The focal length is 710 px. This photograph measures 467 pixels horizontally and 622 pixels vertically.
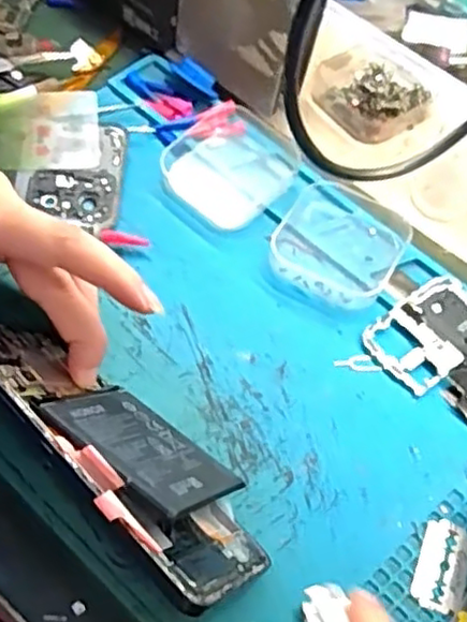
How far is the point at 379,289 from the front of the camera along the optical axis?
0.396 metres

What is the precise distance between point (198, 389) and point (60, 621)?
131 millimetres

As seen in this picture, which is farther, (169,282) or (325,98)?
(325,98)

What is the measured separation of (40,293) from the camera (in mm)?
314

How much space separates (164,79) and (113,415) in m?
0.251

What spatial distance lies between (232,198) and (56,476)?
0.634ft

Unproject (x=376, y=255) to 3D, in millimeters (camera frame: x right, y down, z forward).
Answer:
(75, -26, 411)

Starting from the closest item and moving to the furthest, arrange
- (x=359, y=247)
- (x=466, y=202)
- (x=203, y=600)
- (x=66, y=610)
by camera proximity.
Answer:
(x=203, y=600) → (x=66, y=610) → (x=359, y=247) → (x=466, y=202)

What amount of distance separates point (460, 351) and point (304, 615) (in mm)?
163

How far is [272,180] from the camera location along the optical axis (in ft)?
1.427

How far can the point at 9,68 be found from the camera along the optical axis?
1.526 ft

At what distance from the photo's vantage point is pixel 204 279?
397 mm

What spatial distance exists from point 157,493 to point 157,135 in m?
0.254

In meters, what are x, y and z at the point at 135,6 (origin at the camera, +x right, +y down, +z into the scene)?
(-0.063, -0.180, 0.483)

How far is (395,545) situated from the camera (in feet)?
1.039

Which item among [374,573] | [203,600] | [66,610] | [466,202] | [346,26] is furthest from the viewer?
[346,26]

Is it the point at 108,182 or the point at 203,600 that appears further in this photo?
the point at 108,182

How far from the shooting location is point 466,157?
0.466 m

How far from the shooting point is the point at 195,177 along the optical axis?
435 millimetres

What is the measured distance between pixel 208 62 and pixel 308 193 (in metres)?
0.113

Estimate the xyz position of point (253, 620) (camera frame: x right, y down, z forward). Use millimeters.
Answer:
(9, 132, 285)

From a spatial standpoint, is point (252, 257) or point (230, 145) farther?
point (230, 145)

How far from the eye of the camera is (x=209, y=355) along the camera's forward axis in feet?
1.207
